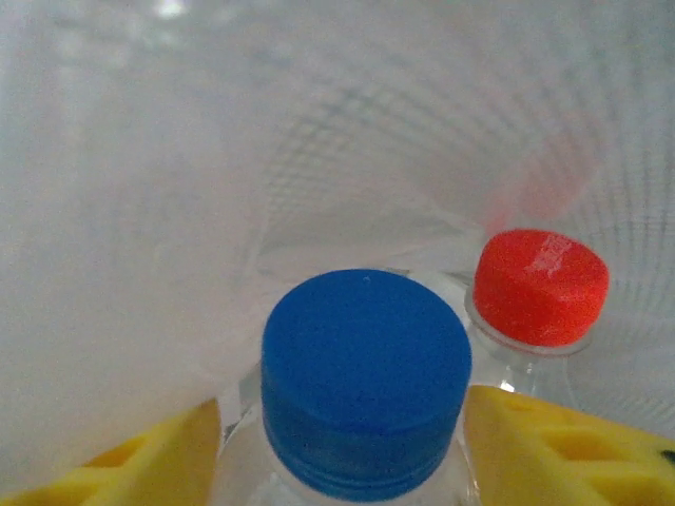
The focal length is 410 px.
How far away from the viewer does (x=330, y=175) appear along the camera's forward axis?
0.285 m

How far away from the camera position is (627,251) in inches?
10.81

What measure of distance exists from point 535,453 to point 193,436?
6.1cm

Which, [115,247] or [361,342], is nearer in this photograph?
[361,342]

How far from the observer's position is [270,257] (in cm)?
28.3

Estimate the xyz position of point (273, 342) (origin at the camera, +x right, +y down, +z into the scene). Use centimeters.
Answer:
(-1.2, 1.6, 7.6)

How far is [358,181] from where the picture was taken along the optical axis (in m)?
0.284

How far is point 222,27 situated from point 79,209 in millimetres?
165

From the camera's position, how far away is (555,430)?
70 millimetres

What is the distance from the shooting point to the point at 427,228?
0.936 feet

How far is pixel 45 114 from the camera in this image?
29.3 cm

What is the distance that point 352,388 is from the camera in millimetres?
69

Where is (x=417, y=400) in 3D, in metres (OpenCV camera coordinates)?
(0.013, 0.024, 0.068)

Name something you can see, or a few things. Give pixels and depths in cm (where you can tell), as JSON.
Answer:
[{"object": "bin", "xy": [157, 210], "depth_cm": 28.5}, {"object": "red-capped bottle", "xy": [540, 286]}, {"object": "blue-capped bottle", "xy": [364, 374], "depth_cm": 7.1}]

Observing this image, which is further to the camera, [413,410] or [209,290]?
[209,290]

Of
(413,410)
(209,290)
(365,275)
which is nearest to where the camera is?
(413,410)

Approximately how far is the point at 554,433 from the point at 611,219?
0.260 metres

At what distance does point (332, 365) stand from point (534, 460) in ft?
0.114
